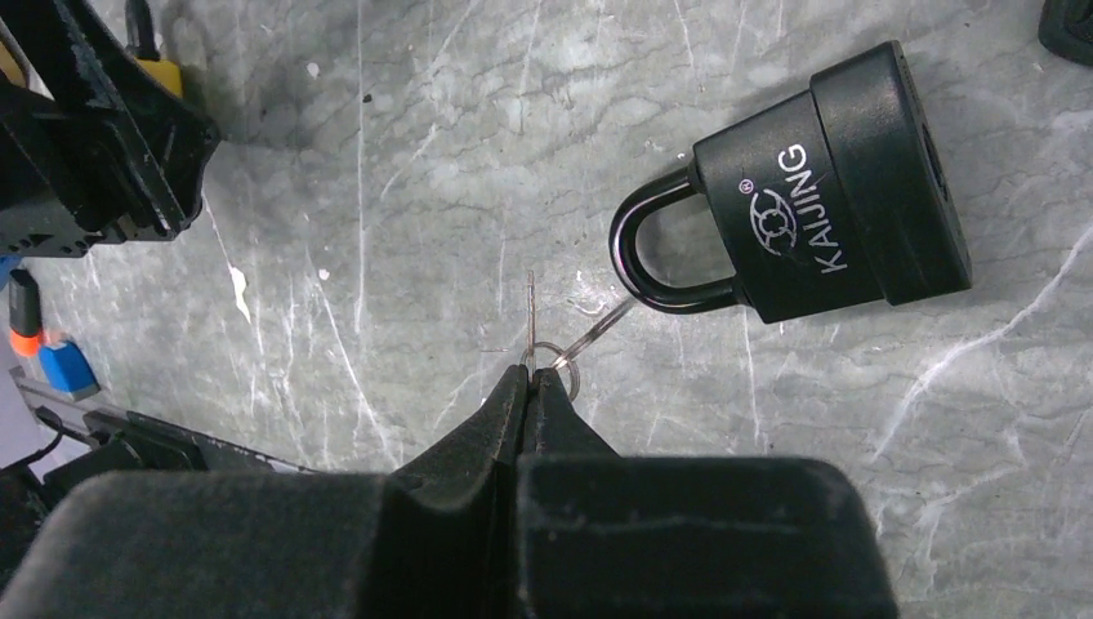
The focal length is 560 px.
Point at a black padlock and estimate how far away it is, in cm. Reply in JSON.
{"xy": [817, 177], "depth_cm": 12.6}
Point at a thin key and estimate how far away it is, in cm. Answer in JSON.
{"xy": [575, 351], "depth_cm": 21.4}
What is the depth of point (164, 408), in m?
0.451
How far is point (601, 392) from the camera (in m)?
0.215
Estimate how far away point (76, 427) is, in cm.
57.6
